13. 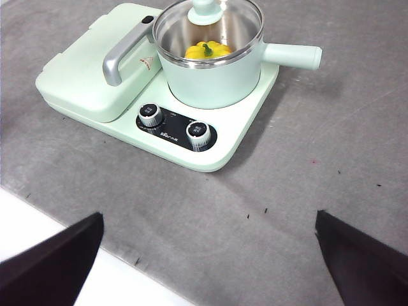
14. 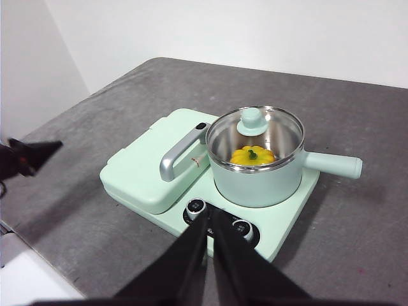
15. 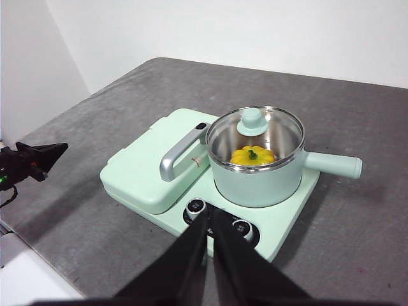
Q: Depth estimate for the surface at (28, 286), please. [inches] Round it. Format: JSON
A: {"answer_in": 19}
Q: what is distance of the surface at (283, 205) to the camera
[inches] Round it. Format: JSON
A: {"answer_in": 18}
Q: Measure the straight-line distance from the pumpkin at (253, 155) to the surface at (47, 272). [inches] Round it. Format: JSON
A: {"answer_in": 16}
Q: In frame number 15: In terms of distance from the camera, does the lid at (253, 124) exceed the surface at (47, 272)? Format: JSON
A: {"answer": false}
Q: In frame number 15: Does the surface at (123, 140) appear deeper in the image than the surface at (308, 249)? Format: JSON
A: {"answer": true}
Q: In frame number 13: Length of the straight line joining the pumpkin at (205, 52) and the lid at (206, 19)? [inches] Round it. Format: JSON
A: {"answer_in": 2}
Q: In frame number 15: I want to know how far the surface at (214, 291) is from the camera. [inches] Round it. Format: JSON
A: {"answer_in": 17}
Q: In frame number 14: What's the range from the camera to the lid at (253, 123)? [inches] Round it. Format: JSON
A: {"answer_in": 17}
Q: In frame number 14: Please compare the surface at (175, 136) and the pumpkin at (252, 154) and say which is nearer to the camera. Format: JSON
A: {"answer": "pumpkin at (252, 154)"}
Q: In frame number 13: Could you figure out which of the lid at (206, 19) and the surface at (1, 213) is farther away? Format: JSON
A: {"answer": "surface at (1, 213)"}
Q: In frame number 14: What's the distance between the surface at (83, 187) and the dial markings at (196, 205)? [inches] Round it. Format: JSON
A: {"answer_in": 13}
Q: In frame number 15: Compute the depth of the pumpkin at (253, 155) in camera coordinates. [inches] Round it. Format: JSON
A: {"answer_in": 19}
